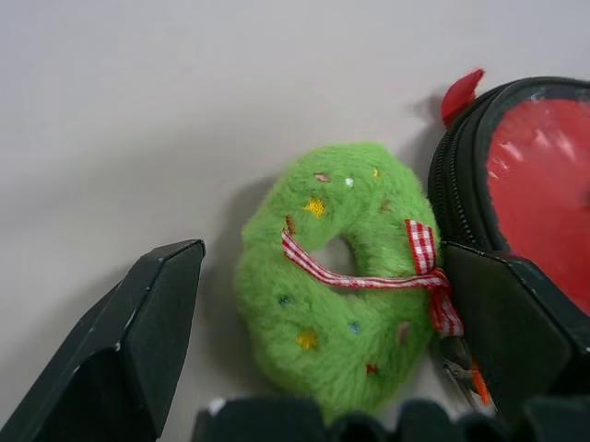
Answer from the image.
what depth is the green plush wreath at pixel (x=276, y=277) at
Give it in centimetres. 8.8 cm.
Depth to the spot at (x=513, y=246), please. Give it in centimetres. 11.9 cm.
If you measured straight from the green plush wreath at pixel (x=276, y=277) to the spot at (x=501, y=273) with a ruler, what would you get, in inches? 1.9 in.
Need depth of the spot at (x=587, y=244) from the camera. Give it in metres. 0.126 m.
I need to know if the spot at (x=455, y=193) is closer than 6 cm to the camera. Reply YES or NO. NO.
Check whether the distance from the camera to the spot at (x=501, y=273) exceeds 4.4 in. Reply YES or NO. NO.
